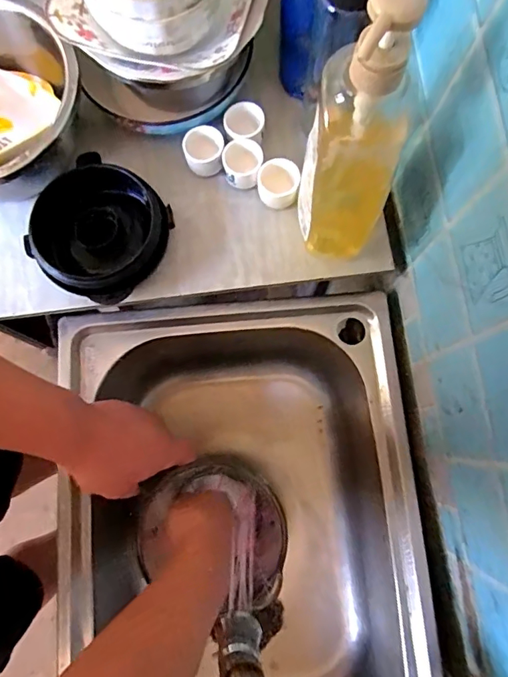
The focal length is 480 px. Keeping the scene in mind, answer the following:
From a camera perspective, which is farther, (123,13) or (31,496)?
(31,496)

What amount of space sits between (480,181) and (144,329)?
1.219ft

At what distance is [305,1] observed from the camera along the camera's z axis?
455 mm

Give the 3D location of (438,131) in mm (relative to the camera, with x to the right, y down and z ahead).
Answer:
(159, -179, 418)

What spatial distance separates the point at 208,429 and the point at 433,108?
0.488 metres

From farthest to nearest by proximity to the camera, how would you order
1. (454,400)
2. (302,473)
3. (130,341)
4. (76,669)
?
(302,473) → (130,341) → (454,400) → (76,669)

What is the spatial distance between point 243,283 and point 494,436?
27.9 cm

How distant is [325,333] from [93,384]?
0.901 ft

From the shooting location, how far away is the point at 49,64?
0.539 metres

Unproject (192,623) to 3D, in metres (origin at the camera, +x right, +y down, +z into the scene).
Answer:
(-0.045, 0.207, 0.351)

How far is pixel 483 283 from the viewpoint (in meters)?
0.366

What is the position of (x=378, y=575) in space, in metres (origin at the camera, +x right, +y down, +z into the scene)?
(0.160, 0.304, 0.618)

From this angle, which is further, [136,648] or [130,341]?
[130,341]

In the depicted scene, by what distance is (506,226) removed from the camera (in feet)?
1.089

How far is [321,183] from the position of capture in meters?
0.439

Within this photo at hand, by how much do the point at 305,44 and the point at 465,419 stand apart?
39.5cm

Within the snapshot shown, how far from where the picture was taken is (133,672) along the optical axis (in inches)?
12.43

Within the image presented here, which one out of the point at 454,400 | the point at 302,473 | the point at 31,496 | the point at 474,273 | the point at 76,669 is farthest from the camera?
the point at 31,496

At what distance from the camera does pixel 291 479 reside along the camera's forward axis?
2.296 ft

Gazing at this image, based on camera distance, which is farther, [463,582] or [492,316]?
[463,582]

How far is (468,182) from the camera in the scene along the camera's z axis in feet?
1.218

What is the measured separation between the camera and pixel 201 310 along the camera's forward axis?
561mm

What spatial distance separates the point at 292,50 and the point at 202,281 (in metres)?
0.259
